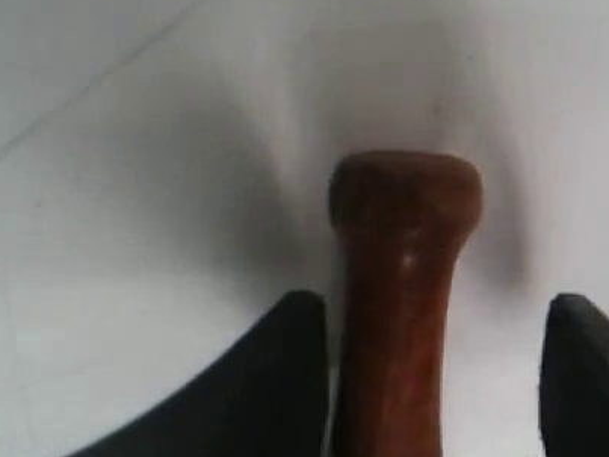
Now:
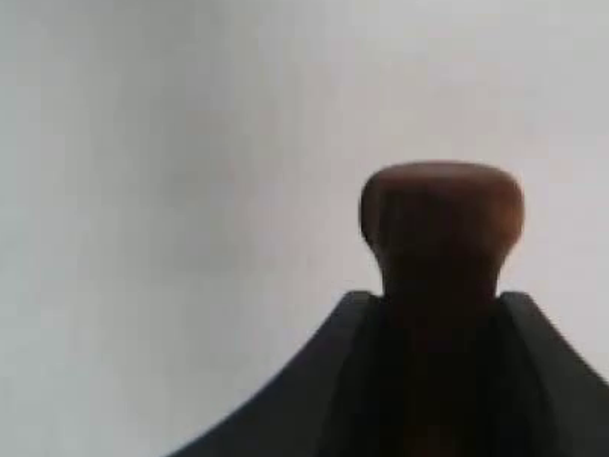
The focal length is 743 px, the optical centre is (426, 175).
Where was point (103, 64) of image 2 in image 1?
out of view
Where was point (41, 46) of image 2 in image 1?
out of view
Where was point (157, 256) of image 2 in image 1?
[389, 56]
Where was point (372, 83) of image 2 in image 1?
out of view
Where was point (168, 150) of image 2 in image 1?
out of view
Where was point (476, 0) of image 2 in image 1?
out of view
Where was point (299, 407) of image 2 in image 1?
on the gripper
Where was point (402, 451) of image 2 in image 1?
on the gripper
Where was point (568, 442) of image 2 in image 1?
on the gripper
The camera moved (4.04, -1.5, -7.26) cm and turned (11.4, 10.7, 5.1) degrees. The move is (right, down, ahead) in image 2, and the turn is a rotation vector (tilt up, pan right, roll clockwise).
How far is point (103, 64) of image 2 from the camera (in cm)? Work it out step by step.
In image 1: out of view, so can't triangulate
Depth by eye ≈ 19.8 cm
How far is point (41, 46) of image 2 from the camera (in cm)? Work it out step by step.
In image 1: out of view, so can't triangulate
Depth by eye ≈ 19.4 cm
